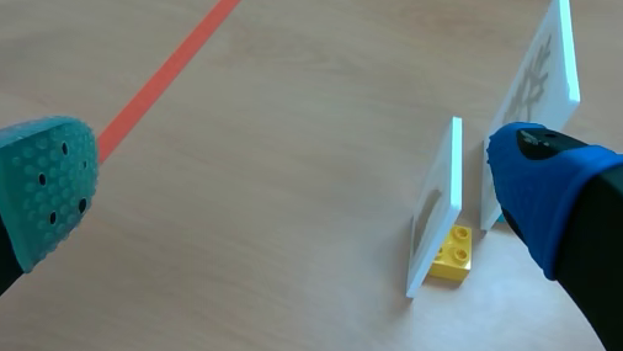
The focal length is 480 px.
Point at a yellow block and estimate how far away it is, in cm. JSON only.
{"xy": [452, 260], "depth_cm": 31.8}
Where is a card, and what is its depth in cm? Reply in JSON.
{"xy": [543, 96], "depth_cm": 27.2}
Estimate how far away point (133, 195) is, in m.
0.362
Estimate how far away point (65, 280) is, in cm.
31.9
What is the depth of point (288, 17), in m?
0.506
